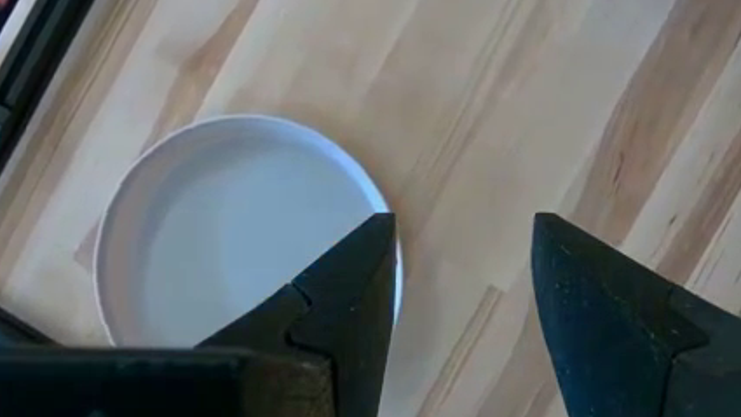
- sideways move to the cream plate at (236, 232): 12.6 cm to the left
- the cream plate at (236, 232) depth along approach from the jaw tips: 21.6 cm
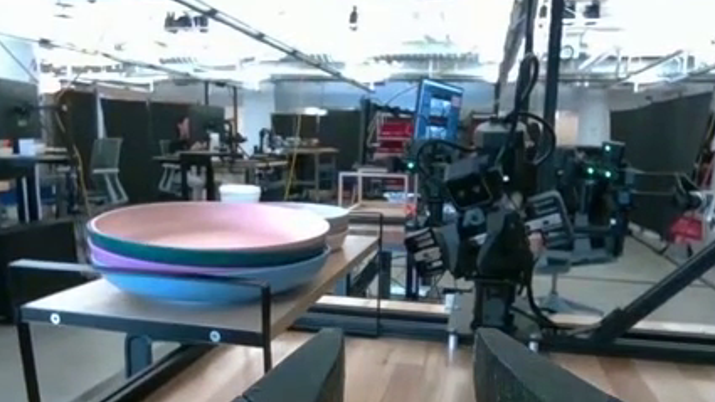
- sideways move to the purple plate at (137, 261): 17.1 cm to the left
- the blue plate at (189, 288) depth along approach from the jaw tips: 25.7 cm
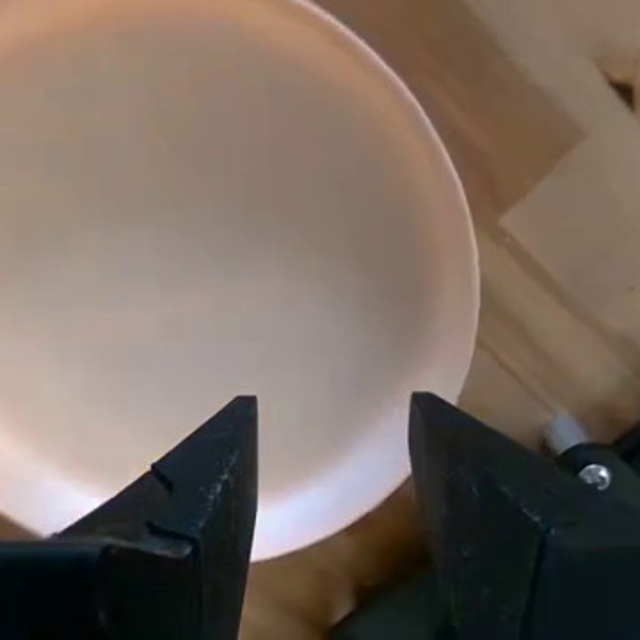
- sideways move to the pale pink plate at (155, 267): 5.1 cm to the left
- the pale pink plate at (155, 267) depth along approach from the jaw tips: 8.4 cm
